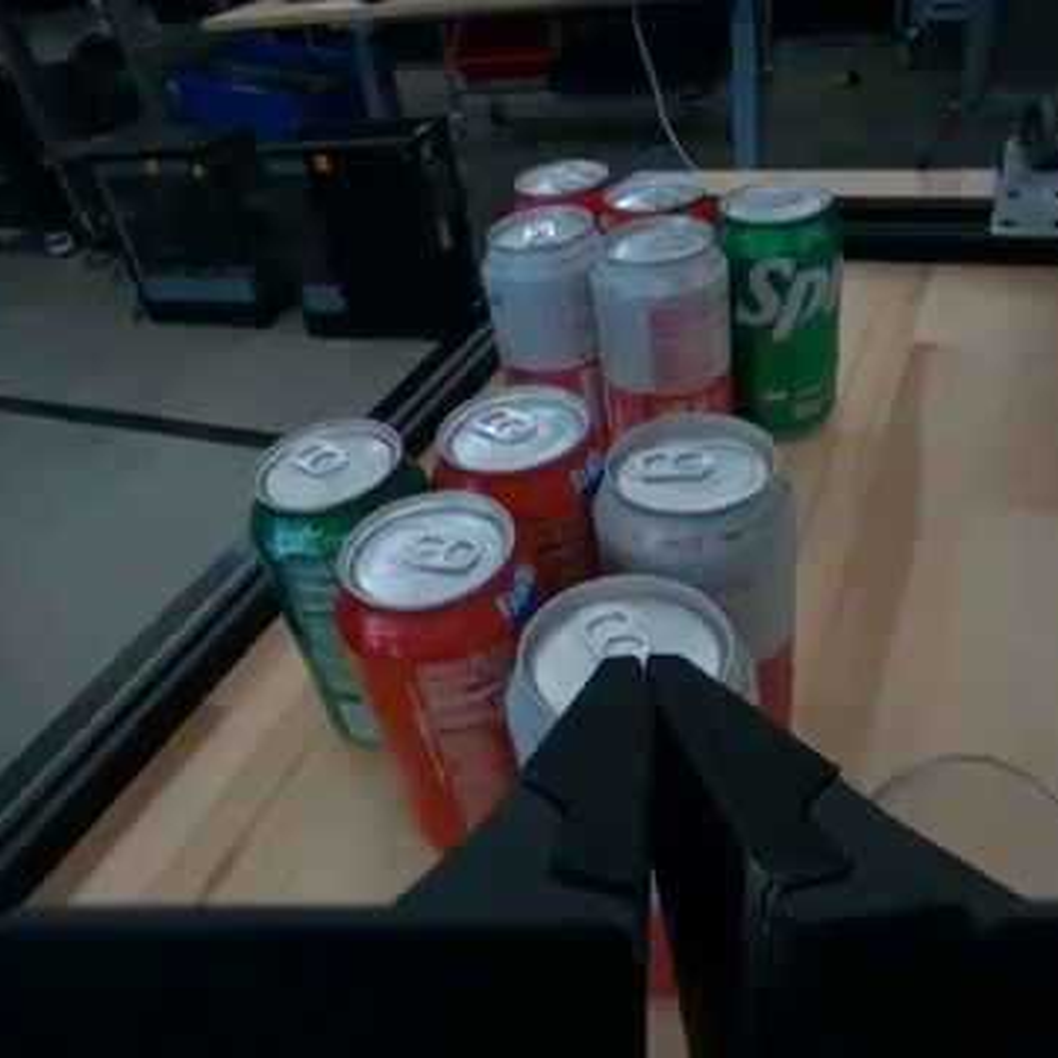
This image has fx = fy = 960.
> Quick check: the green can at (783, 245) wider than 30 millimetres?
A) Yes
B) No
A
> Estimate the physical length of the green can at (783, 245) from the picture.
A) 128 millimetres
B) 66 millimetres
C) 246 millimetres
A
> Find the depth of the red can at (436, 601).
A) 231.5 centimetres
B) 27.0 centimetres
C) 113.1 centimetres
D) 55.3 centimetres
B
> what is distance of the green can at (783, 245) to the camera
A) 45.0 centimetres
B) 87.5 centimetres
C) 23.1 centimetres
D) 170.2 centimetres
A
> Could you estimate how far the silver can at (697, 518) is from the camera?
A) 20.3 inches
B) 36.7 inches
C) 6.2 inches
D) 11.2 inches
D
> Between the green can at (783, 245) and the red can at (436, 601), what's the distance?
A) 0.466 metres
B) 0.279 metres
B
